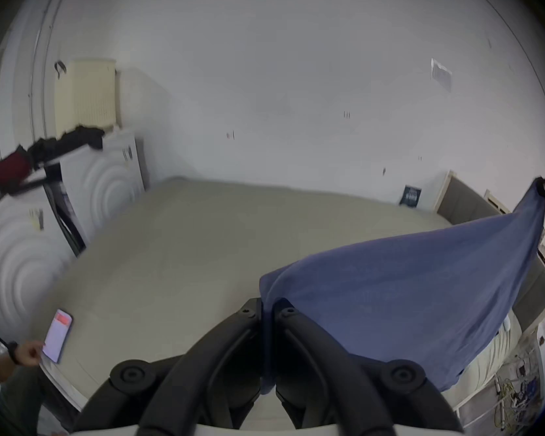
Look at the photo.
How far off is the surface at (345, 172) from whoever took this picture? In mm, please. The surface at (345, 172) lies at roughly 1079 mm from the camera.
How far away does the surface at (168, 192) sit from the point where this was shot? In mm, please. The depth of the surface at (168, 192) is 893 mm.
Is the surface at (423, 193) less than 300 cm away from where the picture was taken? yes
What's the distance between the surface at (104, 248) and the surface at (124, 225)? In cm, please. The straight-line distance between the surface at (104, 248) and the surface at (124, 225) is 14.7 cm.
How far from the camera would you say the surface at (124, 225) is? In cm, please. The surface at (124, 225) is at a depth of 62.8 cm.
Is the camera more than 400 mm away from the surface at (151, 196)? yes
